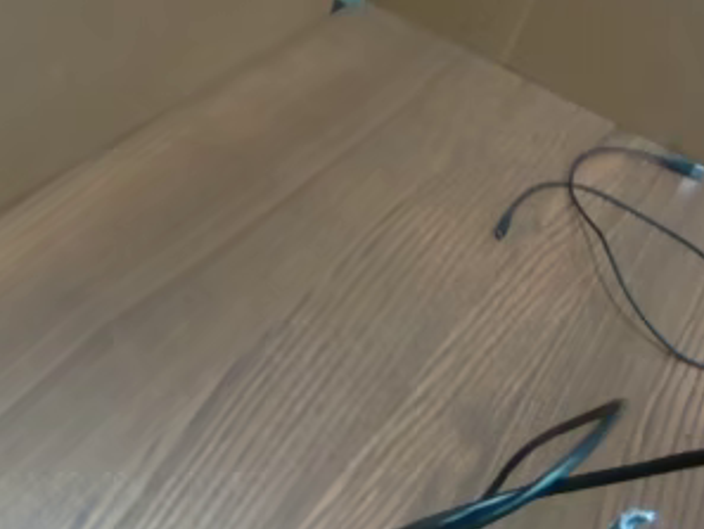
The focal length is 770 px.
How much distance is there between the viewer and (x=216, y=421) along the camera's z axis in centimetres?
56.4

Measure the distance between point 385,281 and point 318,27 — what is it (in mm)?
440

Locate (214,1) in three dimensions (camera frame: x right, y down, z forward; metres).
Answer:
(-0.142, -0.269, 0.786)

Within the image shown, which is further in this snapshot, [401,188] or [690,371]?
[401,188]

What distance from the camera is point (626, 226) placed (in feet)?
2.786

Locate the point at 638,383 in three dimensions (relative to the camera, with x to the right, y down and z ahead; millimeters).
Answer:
(246, 104, 694)

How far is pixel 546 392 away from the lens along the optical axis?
0.660 meters

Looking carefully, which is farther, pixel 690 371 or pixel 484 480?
pixel 690 371

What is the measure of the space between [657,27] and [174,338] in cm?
65.6

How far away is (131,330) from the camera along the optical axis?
0.603 m

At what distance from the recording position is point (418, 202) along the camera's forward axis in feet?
2.615

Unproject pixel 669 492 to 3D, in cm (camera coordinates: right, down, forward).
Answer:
(24.4, 17.7, 61.9)

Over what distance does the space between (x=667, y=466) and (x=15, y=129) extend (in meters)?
0.600

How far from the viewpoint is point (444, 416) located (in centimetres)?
61.8

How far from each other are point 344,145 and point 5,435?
1.538 ft

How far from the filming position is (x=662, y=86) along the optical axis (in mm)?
943

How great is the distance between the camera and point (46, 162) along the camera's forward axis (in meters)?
0.683

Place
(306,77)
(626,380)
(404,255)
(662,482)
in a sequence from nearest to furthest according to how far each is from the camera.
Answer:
(662,482) → (626,380) → (404,255) → (306,77)

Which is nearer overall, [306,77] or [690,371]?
[690,371]

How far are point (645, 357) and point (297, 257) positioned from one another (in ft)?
1.065

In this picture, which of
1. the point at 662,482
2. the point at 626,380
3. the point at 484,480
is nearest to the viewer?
the point at 484,480

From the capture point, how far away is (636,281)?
0.789 m

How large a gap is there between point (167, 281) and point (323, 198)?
7.66 inches
